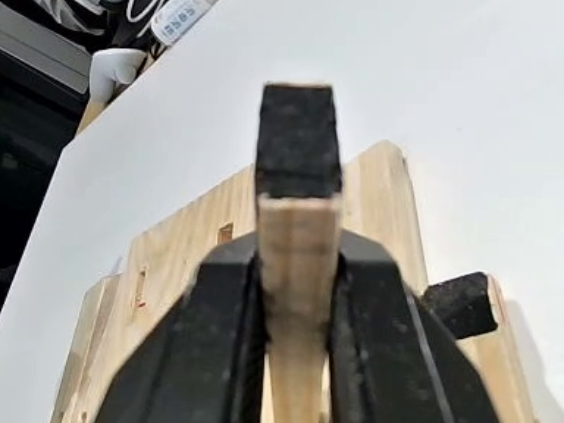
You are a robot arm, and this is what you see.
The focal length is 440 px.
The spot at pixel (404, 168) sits 19.8 cm from the camera.
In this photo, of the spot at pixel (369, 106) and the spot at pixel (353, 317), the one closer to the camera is the spot at pixel (353, 317).
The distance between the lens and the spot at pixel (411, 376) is 6.0 cm.
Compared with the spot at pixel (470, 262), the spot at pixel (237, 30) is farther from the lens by 25.1 cm.
